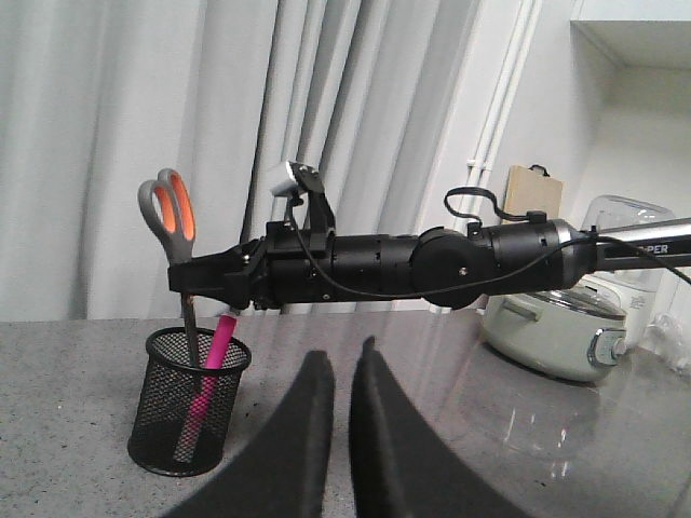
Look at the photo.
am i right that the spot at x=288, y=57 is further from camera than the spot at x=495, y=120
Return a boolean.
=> false
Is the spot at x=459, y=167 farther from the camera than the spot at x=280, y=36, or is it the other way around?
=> the spot at x=459, y=167
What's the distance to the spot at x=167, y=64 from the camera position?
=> 25.8 inches
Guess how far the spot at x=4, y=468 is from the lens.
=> 15.6 inches
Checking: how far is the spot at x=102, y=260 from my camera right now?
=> 27.0 inches
